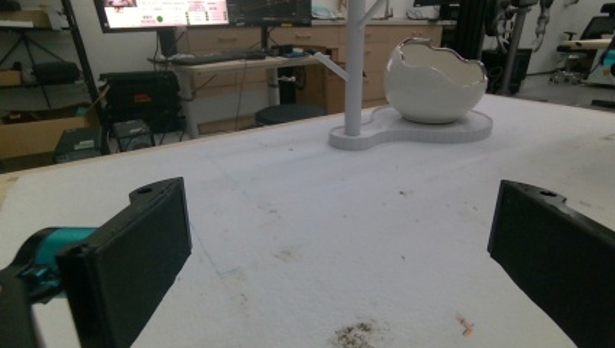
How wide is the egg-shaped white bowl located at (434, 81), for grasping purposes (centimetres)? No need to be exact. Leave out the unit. 12
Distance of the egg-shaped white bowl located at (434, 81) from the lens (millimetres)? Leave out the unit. 384
